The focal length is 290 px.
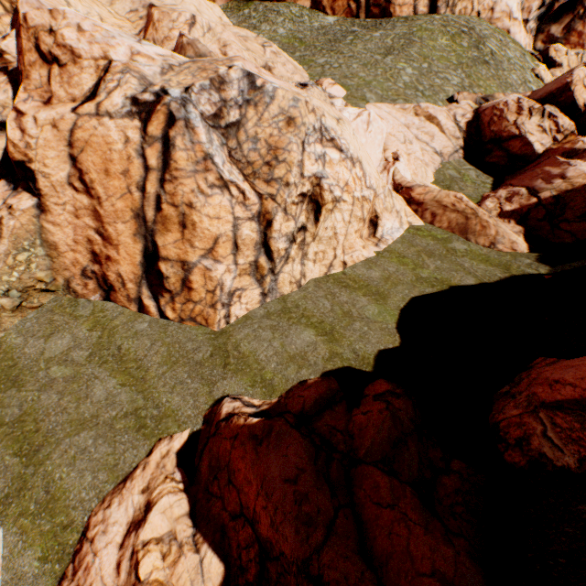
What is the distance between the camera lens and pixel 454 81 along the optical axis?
96.7ft

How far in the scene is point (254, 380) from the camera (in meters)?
9.84

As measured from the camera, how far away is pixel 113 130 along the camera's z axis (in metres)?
10.2

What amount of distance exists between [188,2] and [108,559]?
1480 inches

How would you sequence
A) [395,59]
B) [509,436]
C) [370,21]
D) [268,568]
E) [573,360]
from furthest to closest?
[370,21]
[395,59]
[573,360]
[509,436]
[268,568]

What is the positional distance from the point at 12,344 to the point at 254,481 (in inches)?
409

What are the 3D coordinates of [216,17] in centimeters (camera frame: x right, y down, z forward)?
(-712, -2562, 2728)

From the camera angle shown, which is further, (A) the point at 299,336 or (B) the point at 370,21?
(B) the point at 370,21

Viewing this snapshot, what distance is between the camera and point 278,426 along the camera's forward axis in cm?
782

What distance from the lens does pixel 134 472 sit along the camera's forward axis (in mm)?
7863

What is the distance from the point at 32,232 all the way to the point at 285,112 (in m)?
10.4

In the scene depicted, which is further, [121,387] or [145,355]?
[145,355]

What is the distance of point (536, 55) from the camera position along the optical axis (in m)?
43.0

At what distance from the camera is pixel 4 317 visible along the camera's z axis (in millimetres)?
10875

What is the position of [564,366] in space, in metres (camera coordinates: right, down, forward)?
(7.46, 2.03, 8.05)

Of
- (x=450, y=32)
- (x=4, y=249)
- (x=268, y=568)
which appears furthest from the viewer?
(x=450, y=32)

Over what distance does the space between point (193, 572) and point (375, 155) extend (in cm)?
2041

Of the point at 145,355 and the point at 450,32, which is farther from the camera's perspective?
the point at 450,32

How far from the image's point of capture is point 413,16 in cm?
3759

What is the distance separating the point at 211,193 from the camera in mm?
10312

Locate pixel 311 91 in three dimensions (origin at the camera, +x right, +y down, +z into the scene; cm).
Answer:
(104, -1116, 1620)

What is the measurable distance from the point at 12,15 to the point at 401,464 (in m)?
31.3

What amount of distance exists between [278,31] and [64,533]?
153ft
